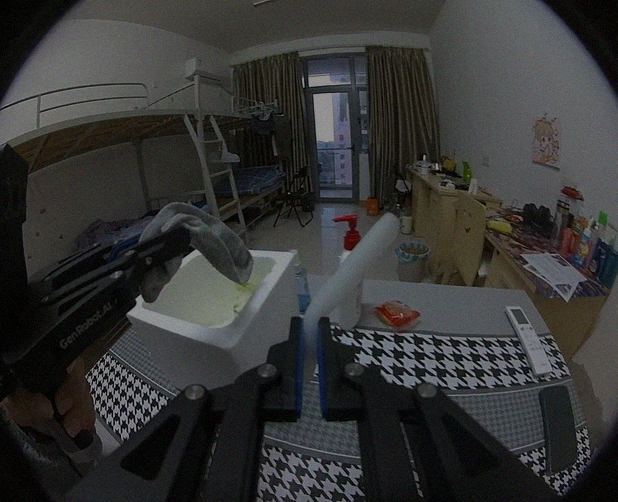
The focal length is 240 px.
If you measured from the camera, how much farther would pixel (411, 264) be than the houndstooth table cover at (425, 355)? 1236 mm
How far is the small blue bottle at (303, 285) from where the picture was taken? 412 mm
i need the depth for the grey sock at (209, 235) 151 mm
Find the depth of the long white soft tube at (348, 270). 128 mm
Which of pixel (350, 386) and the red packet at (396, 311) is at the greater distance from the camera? The red packet at (396, 311)
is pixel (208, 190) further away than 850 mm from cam Yes
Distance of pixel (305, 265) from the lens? 2023 mm
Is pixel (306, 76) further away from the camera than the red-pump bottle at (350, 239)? Yes
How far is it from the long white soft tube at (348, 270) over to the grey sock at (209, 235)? 95 mm
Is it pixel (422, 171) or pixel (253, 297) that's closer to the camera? Pixel (253, 297)
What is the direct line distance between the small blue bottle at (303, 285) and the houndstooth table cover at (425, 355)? 236 mm
